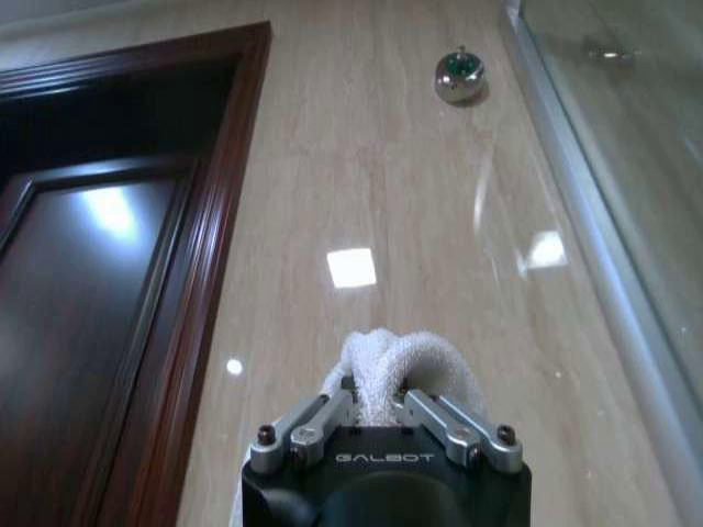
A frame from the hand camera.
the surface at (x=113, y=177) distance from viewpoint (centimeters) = 67.1
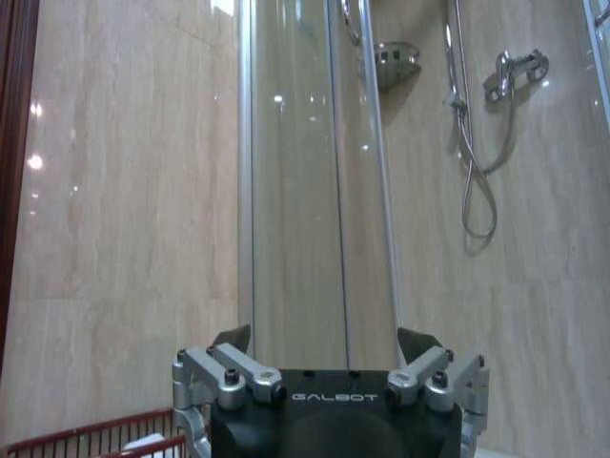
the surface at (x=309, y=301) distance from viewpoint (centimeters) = 76.6
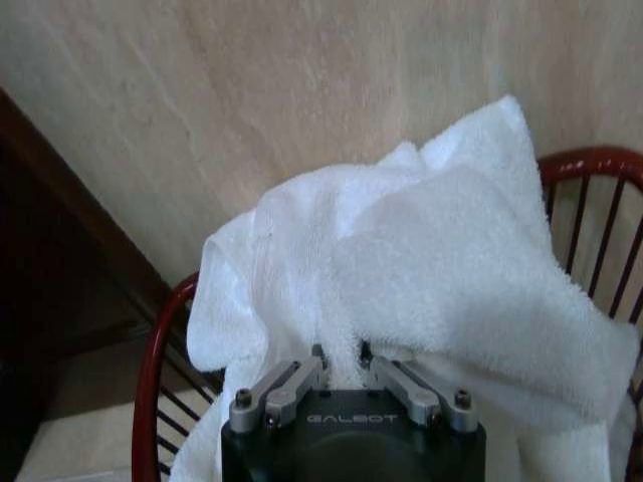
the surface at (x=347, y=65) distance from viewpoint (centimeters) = 20.2
